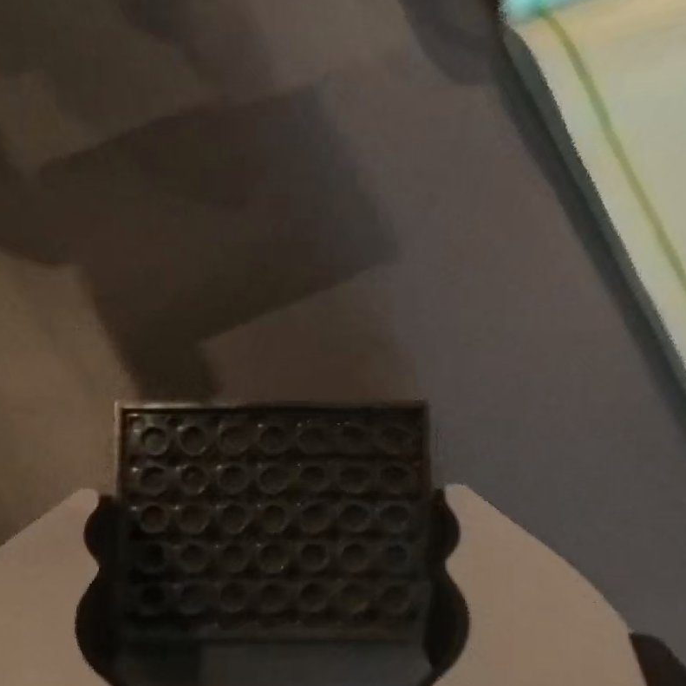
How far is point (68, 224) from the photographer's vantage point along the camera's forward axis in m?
0.165

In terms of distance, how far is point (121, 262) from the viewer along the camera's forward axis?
0.162 metres

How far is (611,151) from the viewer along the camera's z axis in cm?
18.3

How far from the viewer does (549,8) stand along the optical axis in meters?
0.196

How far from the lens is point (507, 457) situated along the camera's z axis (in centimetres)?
15.5

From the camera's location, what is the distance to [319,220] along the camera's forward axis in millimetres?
172

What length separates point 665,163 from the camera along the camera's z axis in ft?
0.604

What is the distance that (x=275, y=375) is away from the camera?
156 millimetres
